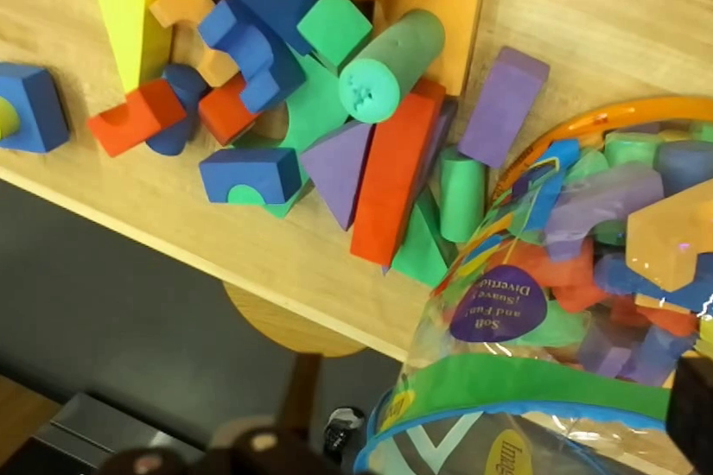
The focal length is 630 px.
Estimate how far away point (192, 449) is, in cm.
276.4
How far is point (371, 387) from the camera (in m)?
2.230
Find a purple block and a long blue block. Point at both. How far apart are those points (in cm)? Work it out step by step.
Purple block: pixel (518, 73), depth ≈ 45.3 cm
Long blue block: pixel (19, 82), depth ≈ 60.0 cm
Offset in the image plane ≈ 44.2 cm
Depth offset = 60.0 - 45.3 = 14.7 cm
Straight-line distance = √(offset in the image plane² + depth offset²) = √(44.2² + 14.7²) = 46.6 cm
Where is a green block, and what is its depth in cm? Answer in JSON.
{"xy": [334, 26], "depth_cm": 42.1}
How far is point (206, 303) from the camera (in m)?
2.272
